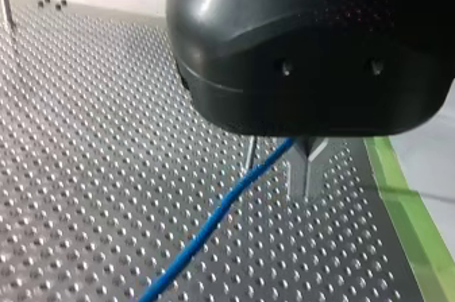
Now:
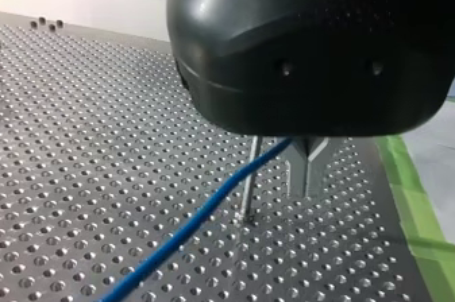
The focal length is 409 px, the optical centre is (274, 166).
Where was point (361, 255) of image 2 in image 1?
[340, 198]
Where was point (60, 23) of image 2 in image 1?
[64, 2]
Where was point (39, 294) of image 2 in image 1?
[98, 226]
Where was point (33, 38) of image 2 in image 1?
[43, 17]
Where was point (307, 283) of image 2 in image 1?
[298, 218]
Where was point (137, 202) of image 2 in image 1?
[160, 160]
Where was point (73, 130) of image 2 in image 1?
[97, 101]
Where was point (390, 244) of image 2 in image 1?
[364, 190]
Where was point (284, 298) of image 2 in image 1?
[281, 228]
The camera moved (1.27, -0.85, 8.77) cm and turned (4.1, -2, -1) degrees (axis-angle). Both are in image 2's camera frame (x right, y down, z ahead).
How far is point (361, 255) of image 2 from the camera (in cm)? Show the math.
Same point in image 1: (340, 198)
Lens distortion: small
With the camera's turn undone = (340, 198) rotated by (-4.1, 2, 1) degrees = (355, 229)
Shift in y = 229 - 255 = -26 px
Pixels from centre = 229 - 166 = 63 px
Depth = (focal length * move down - pixels from centre * move ahead) / shift = (409 * (-0.85) - 63 * 8.77) / (-26) = (-347.65 - 552.51) / (-26) = -900.16 / (-26) = 34.6 cm
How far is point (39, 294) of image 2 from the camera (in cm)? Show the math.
Same point in image 1: (98, 226)
Lens distortion: small
With the camera's turn undone = (98, 226) rotated by (-4.1, 2, 1) degrees = (111, 252)
Shift in x = 111 - 39 = 72 px
Pixels from centre = 111 - 274 = -163 px
Depth = (focal length * move right - pixels from centre * move ahead) / shift = (409 * 1.27 - (-163) * 8.77) / 72 = (519.43 - (-1429.51)) / 72 = 1948.94 / 72 = 27.1 cm
